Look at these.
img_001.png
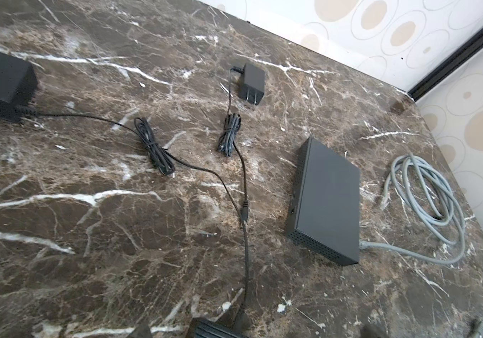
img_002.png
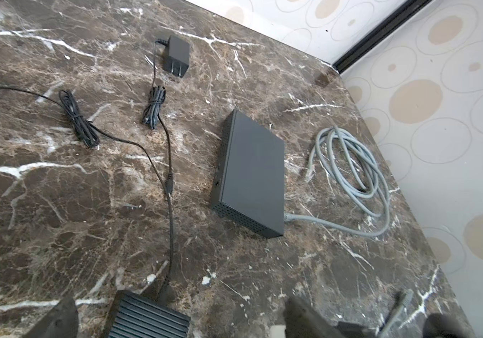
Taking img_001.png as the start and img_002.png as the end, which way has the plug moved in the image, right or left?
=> Left
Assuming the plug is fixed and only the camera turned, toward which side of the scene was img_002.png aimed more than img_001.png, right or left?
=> Right
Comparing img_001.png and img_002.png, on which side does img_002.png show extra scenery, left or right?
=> Right
